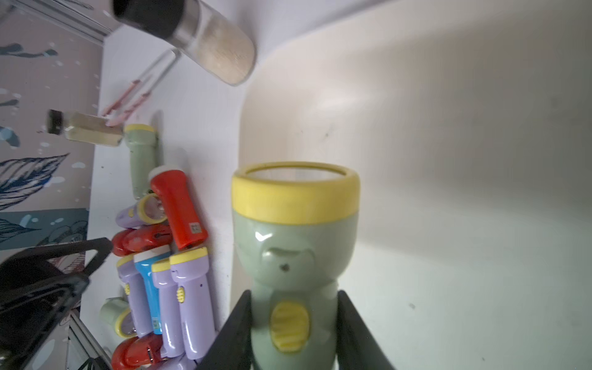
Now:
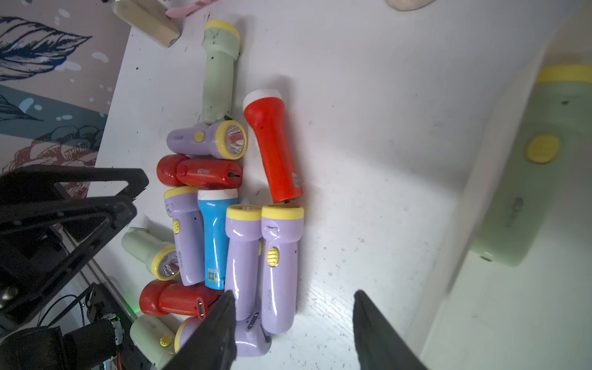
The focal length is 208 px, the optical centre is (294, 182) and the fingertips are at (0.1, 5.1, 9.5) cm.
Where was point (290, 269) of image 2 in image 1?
[198, 301]
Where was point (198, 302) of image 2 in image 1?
[147, 349]
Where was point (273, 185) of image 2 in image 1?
[177, 236]
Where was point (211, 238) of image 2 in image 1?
[149, 292]
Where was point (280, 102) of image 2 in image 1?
[176, 172]
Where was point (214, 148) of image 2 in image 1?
[140, 218]
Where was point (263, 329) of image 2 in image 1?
[188, 358]
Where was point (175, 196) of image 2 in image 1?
[124, 264]
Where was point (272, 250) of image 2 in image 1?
[179, 289]
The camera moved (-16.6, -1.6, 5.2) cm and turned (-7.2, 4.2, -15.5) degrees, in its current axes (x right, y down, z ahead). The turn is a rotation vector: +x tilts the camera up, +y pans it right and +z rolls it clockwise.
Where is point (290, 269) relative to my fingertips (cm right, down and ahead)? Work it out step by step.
In image 1: (198, 301)
Lens distortion: small
With the camera's turn undone = (198, 301) rotated by (7.2, -4.2, 15.5) degrees = (160, 242)
Shift in x = 160 - 290 = -130 px
Pixels from centre = 160 - 294 = -134 px
Depth = (focal length × move right - pixels from centre × move ahead) / shift = (208 × (-16.6) - (-134) × 5.2) / (-130) = (-3452.8 - (-696.8)) / (-130) = -2756 / (-130) = 21.2 cm
Right of the camera ≈ -0.4 cm
Down from the camera ≈ 8.2 cm
From the fingertips = (right, down, depth) - fingertips = (-0.4, 8.2, 21.2) - (0.1, 5.1, 9.5) = (-0.5, 3.1, 11.7) cm
Is that point where the fingertips would close? no
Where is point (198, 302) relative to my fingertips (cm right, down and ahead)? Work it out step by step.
In image 1: (147, 349)
Lens distortion: small
With the camera's turn undone = (147, 349) rotated by (7.2, -4.2, 15.5) degrees = (99, 274)
Shift in x = 99 - 198 = -99 px
Pixels from centre = 99 - 294 = -195 px
Depth = (focal length × move right - pixels from centre × move ahead) / shift = (208 × (-16.6) - (-195) × 5.2) / (-99) = (-3452.8 - (-1014)) / (-99) = -2438.8 / (-99) = 24.6 cm
Right of the camera ≈ -11.4 cm
Down from the camera ≈ 13.2 cm
From the fingertips = (right, down, depth) - fingertips = (-11.4, 13.2, 24.6) - (0.1, 5.1, 9.5) = (-11.5, 8.1, 15.1) cm
Is that point where the fingertips would close? no
